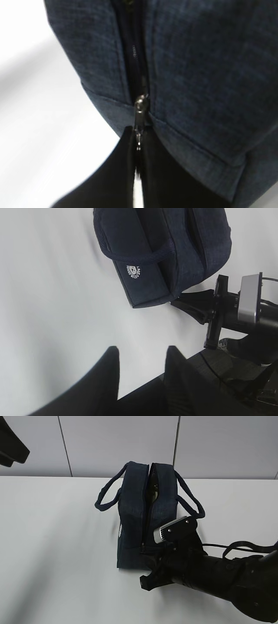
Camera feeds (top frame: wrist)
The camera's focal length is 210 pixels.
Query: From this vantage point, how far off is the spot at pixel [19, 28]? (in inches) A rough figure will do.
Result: That's 14in.
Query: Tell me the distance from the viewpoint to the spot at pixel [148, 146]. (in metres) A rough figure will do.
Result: Somewhere near 0.09m.
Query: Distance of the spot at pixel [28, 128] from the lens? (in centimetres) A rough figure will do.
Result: Looks like 23cm.
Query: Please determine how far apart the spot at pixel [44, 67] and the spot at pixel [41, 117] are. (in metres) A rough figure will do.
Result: Roughly 0.08m.
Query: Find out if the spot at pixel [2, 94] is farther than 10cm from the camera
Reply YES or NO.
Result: YES.
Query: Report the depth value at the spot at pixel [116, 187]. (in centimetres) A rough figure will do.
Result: 7cm or so.
